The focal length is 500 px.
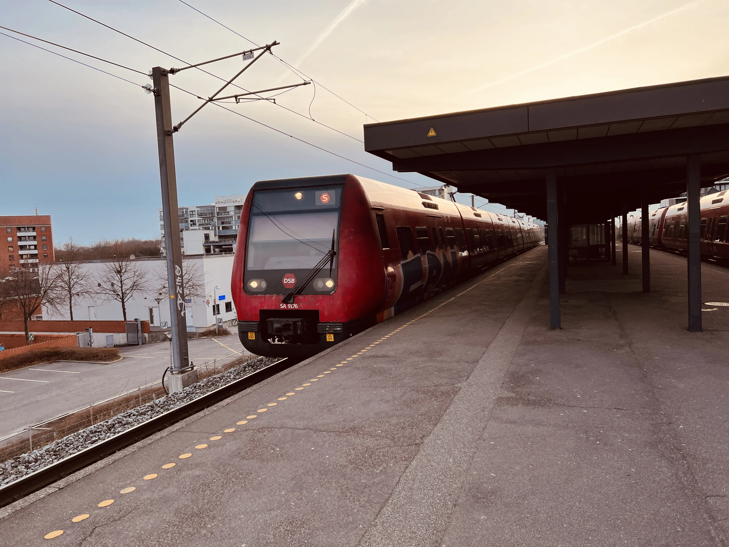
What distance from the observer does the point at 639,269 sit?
2292cm

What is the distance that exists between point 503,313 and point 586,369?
4.96m

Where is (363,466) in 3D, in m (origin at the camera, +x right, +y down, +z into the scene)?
(-0.01, 1.59, 4.12)

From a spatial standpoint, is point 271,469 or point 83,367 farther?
point 83,367

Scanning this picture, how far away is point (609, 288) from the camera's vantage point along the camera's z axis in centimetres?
1568

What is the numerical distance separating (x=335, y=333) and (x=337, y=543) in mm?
5711

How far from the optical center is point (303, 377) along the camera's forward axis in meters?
7.01

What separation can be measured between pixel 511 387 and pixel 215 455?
11.4 feet

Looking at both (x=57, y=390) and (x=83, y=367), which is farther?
(x=83, y=367)

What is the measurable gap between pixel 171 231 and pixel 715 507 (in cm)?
870

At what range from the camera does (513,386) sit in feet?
19.8

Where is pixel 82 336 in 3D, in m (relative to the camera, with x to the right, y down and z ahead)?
(-20.73, 4.66, 36.88)

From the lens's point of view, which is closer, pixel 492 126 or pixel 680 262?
pixel 492 126

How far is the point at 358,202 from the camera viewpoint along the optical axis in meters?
9.08

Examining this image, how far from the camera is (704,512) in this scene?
326 centimetres

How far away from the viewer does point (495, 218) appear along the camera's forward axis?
2778cm

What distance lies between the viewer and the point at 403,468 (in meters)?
4.05

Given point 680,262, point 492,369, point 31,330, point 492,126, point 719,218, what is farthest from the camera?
point 31,330

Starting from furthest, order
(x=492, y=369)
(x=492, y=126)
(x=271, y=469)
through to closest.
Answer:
(x=492, y=126)
(x=492, y=369)
(x=271, y=469)

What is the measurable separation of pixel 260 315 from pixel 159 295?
3697 cm

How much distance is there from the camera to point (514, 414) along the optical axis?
511 centimetres

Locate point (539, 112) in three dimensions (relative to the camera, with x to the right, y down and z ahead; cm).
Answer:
(280, -258, 802)

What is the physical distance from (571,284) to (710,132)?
9851 mm
